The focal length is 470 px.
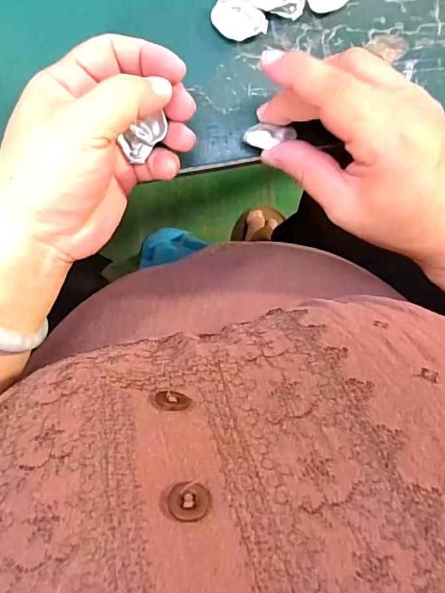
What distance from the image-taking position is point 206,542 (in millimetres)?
139

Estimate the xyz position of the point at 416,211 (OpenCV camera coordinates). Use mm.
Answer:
(89, -40, 219)

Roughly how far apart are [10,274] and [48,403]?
0.06 meters

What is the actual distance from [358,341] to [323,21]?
0.18 m

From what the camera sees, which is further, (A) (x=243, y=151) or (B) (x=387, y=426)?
(A) (x=243, y=151)

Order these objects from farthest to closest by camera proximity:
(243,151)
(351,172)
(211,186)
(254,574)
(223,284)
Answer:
(211,186)
(223,284)
(243,151)
(351,172)
(254,574)

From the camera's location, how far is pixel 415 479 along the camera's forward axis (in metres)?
0.15

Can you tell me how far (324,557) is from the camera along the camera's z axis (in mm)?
136

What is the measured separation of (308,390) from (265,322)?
54 millimetres

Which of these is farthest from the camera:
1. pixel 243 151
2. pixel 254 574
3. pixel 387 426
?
pixel 243 151

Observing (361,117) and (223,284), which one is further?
(223,284)

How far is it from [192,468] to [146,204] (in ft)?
2.86

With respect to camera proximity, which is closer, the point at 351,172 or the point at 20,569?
the point at 20,569

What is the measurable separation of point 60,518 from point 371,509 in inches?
3.64

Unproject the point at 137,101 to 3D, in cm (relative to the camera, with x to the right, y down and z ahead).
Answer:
(-3.7, -8.6, 20.1)

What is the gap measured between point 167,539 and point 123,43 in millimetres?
210

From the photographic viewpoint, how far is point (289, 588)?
0.432 feet

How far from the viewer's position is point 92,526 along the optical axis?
141mm

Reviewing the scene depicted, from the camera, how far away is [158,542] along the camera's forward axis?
0.453ft

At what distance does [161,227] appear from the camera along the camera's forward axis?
3.226ft

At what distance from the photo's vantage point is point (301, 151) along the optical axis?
24.5cm

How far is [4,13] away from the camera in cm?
26.0

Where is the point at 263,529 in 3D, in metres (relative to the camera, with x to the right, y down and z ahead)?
(0.012, 0.068, 0.142)
